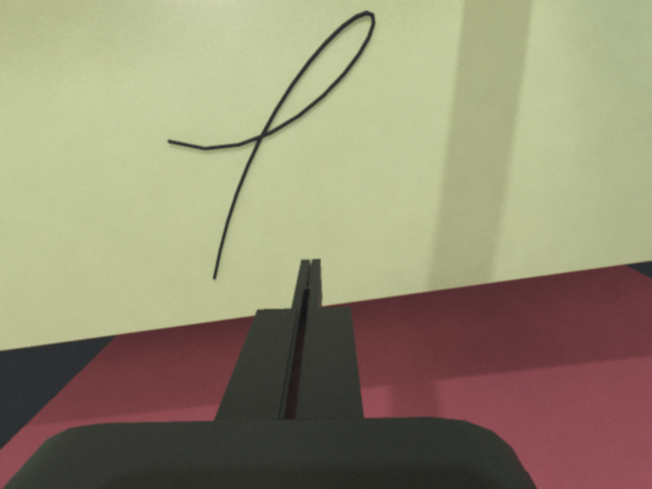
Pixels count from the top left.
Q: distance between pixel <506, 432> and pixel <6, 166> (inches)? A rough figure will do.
31 inches
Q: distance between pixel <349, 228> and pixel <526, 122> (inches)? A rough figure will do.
8 inches
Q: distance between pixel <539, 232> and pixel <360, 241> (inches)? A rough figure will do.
8 inches
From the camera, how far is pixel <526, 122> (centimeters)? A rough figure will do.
32 centimeters
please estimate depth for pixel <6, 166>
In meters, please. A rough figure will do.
0.35 meters
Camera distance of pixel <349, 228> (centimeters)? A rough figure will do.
36 centimeters
